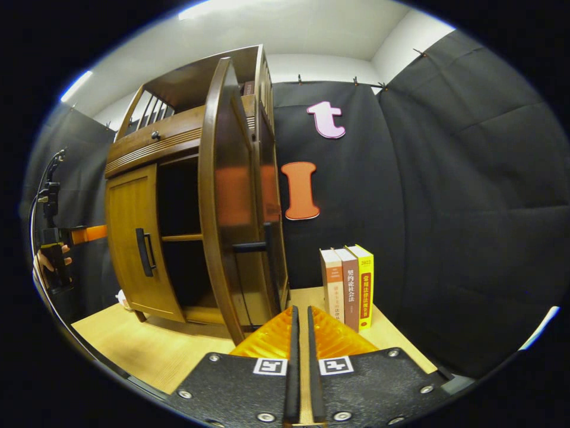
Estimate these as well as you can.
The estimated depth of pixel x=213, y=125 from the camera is 11.7 centimetres.
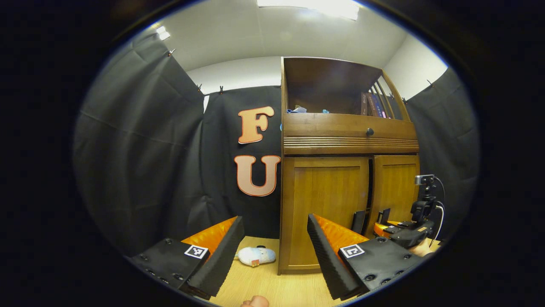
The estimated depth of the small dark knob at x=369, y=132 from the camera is 34.9 centimetres.
